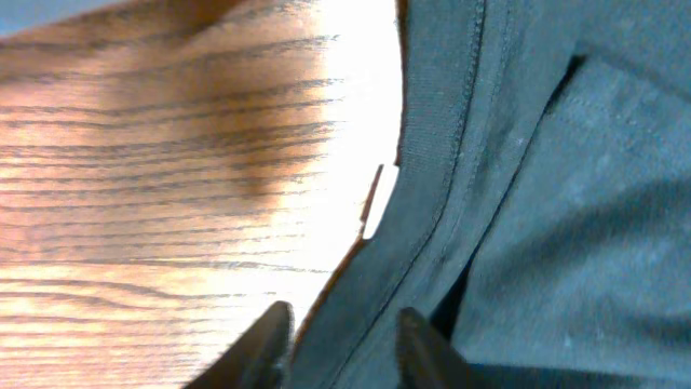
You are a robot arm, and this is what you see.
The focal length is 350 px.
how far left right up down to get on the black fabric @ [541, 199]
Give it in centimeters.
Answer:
right 7.2 cm and up 1.4 cm
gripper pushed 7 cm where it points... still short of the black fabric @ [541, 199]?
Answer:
nope
